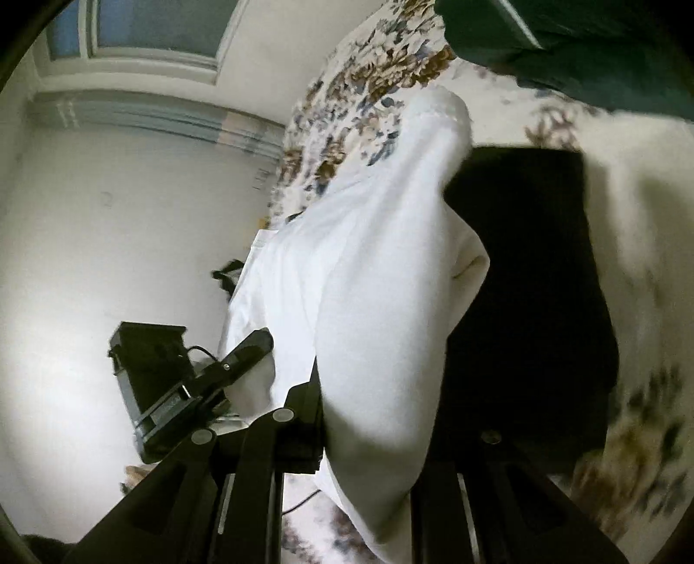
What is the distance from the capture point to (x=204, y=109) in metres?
1.193

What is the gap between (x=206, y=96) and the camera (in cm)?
109.0

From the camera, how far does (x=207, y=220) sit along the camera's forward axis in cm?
171.3

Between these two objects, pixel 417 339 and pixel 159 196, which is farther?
pixel 159 196

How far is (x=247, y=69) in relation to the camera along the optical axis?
945 millimetres

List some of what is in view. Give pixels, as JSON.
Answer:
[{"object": "window", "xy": [142, 30]}, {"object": "white garment", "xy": [381, 304]}, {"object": "white wall", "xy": [108, 237]}]

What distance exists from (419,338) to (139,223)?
194.5 cm

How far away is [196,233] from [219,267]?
0.983ft

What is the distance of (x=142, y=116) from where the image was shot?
103.4 cm

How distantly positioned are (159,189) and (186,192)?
20.7 cm

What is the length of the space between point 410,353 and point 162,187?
6.625 ft

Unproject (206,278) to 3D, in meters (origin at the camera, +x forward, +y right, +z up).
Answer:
(1.722, -0.949, 0.106)

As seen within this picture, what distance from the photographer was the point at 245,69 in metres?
0.942

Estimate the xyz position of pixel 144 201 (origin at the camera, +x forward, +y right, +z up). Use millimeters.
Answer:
(1385, -1339, 616)

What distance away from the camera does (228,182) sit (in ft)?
5.872

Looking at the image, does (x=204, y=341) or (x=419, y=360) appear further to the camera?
(x=204, y=341)

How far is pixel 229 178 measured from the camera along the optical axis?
1788mm

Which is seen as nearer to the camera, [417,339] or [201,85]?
[417,339]
